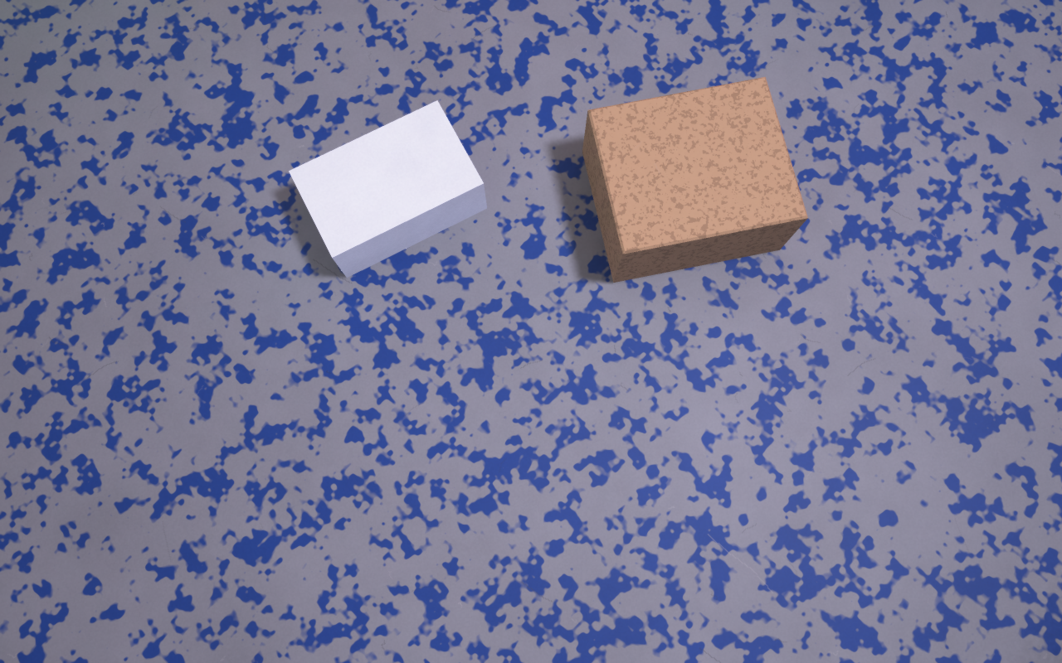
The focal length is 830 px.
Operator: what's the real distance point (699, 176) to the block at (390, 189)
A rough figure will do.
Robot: about 11 cm
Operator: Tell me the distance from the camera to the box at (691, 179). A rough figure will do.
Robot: about 29 cm
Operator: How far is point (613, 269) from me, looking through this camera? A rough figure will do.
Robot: about 31 cm
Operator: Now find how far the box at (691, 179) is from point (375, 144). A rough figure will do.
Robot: about 12 cm
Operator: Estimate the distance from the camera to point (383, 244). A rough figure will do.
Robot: about 31 cm
